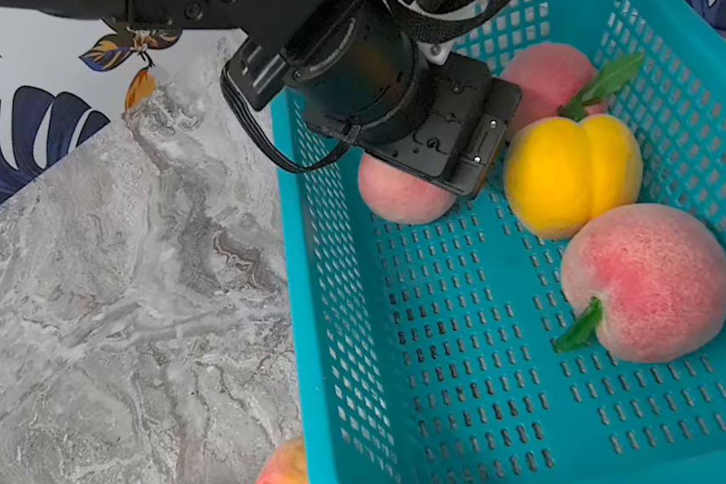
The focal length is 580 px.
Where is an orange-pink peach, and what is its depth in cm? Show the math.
Pixel: (398, 196)
Edge pixels: (358, 179), (440, 216)
Size in pixels = sqrt((440 - 358)^2 + (216 - 179)^2) = 90 px
Actual size: about 6.1 cm
Depth = focal length * actual size / size in pixels = 580 * 6.1 / 90 = 39.3 cm
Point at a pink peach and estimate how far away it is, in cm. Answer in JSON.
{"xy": [644, 260], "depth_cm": 29.1}
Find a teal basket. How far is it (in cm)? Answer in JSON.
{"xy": [472, 436], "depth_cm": 33.8}
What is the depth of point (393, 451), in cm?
32.9
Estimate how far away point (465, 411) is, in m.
0.347
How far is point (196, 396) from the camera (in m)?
0.413
